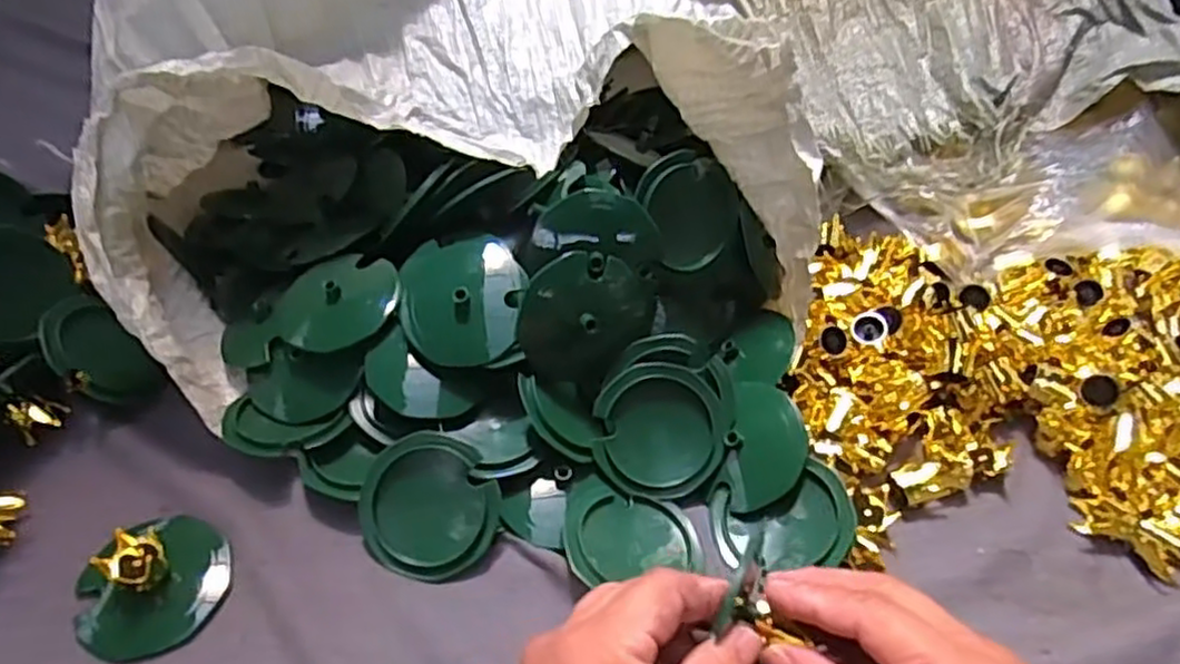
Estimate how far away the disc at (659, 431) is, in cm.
44.1
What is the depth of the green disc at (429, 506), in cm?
41.7
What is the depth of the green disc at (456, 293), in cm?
49.0
